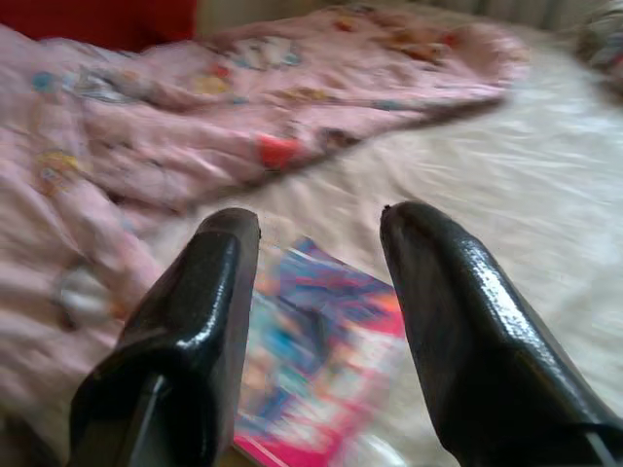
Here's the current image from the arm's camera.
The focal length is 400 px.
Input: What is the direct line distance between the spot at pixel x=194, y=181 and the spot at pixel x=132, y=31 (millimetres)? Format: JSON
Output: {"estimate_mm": 508}
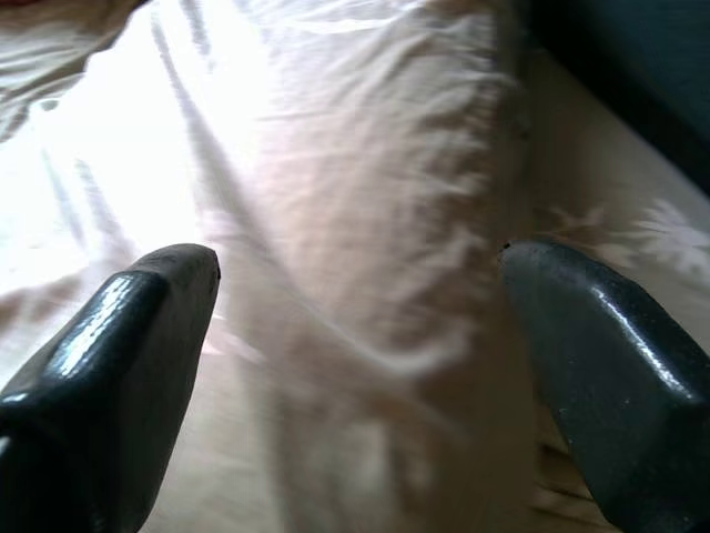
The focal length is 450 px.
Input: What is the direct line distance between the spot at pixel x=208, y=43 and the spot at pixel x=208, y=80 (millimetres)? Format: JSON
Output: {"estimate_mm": 59}
